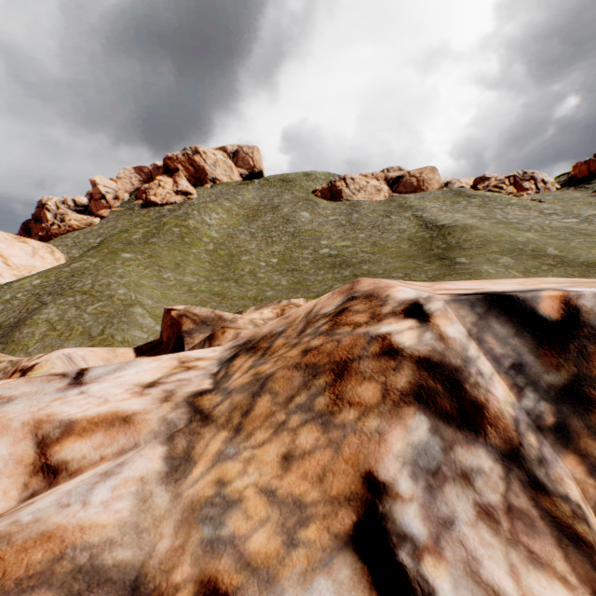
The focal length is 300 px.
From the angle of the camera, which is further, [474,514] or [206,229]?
[206,229]

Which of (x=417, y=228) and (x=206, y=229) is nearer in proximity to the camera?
(x=417, y=228)

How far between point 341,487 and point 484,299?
2.51 metres

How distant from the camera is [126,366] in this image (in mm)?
4523

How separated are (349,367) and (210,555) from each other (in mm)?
1816

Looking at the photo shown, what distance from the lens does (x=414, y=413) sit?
92.4 inches

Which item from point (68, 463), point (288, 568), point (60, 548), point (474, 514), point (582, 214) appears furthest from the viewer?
point (582, 214)

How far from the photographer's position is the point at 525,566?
1.80m

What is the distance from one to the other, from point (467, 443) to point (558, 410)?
3.79 ft

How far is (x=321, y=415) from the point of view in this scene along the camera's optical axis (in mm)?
2660

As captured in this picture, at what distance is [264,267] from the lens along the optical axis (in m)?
31.2

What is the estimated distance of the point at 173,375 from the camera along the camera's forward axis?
4.30 m

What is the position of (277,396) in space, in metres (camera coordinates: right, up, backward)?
(-0.22, -1.03, -3.12)

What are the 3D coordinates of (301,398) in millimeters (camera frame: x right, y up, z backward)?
(32, -987, -2939)

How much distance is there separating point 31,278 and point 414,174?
59935 mm

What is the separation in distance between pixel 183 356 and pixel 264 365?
1.87m

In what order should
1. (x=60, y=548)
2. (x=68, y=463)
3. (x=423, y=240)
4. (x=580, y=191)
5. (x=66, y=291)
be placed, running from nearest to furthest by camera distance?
(x=60, y=548)
(x=68, y=463)
(x=66, y=291)
(x=423, y=240)
(x=580, y=191)

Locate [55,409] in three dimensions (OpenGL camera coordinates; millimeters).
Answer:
(-2803, -1286, -3443)

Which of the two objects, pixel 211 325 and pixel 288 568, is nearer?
pixel 288 568

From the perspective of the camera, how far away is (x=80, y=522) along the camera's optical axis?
2338 mm

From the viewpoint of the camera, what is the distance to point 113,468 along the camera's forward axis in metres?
2.72

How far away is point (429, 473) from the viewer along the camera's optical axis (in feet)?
6.82

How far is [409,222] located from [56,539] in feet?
130
